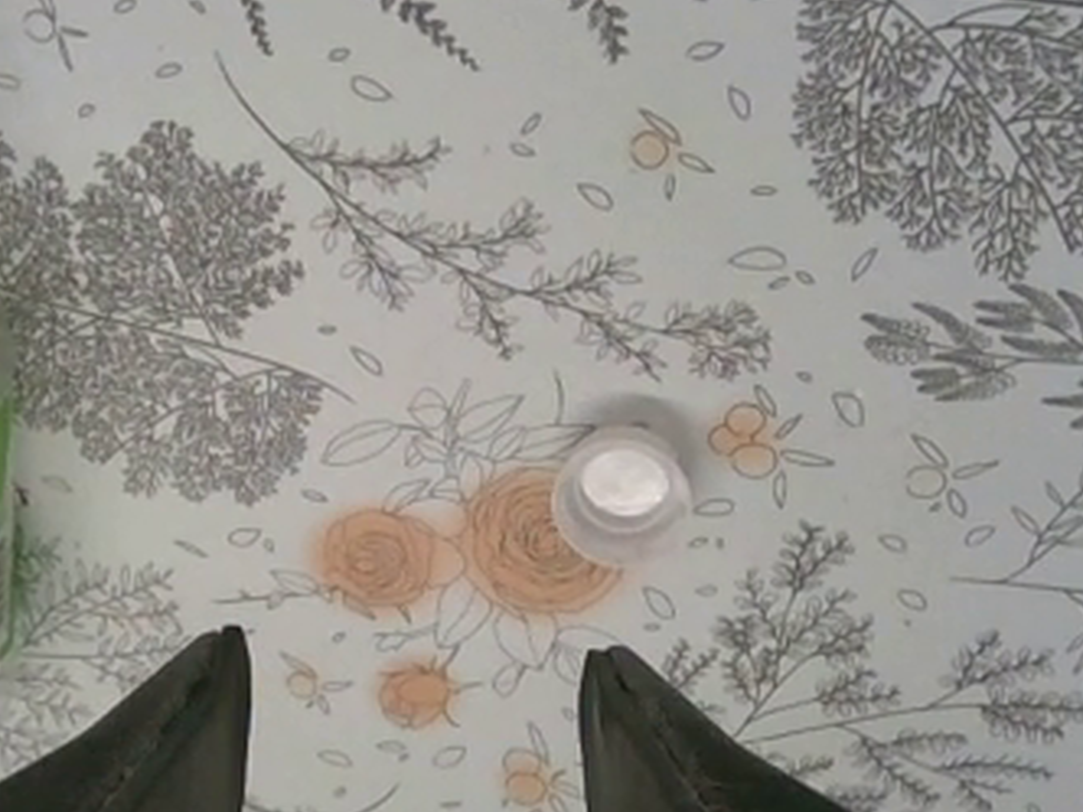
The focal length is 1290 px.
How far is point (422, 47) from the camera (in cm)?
26.0
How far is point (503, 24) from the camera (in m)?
0.26
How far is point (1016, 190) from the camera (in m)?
0.25
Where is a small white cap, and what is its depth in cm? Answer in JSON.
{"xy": [621, 497], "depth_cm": 28.5}
